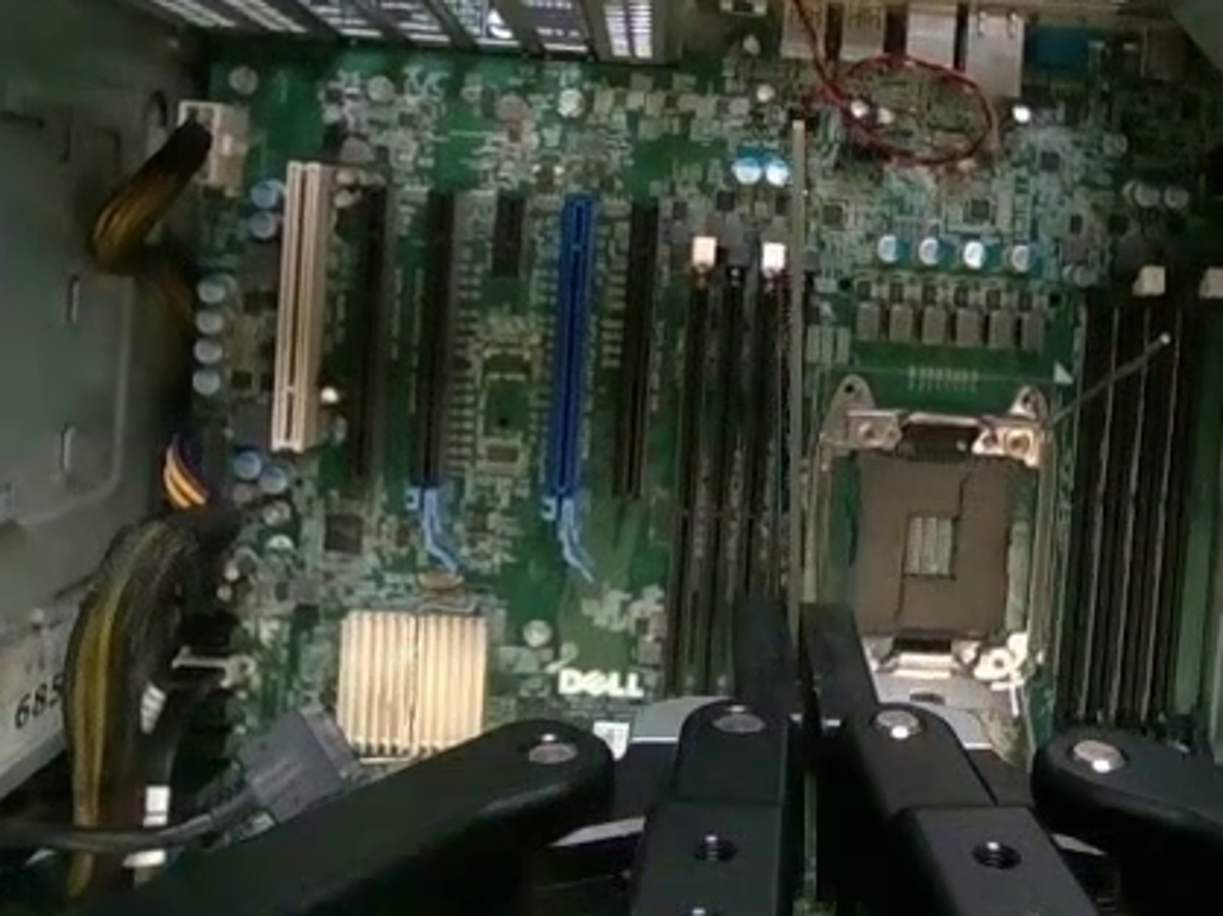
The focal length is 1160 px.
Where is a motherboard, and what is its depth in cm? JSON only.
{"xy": [586, 358], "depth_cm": 35.4}
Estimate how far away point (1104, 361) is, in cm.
35.9
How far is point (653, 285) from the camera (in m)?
0.353
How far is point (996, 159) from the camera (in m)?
0.357
